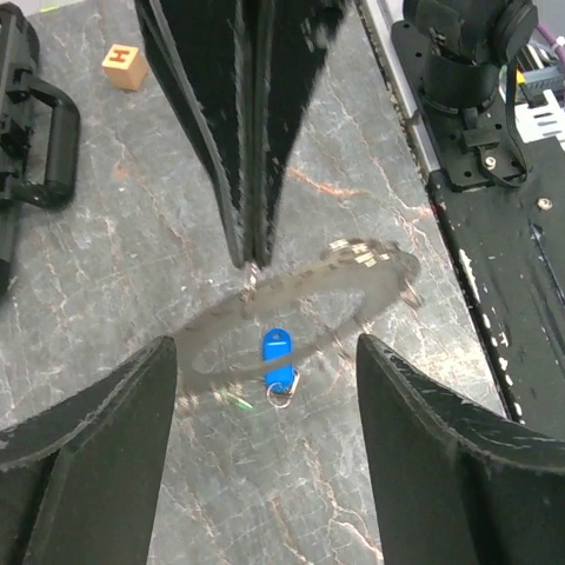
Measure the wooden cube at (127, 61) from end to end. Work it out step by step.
True span ≈ 4.3 cm
Endpoints: (114, 85), (136, 48)
Apparent span = sqrt((136 - 114)^2 + (85 - 48)^2) = 43 px
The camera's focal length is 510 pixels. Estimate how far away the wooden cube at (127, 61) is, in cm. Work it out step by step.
Distance = focal length * true span / apparent span = 510 * 4.3 / 43 = 51.0 cm
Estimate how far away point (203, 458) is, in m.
0.372
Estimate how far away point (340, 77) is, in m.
0.494
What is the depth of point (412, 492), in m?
0.091
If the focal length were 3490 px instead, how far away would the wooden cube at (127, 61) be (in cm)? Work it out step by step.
Distance = focal length * true span / apparent span = 3490 * 4.3 / 43 = 349.0 cm
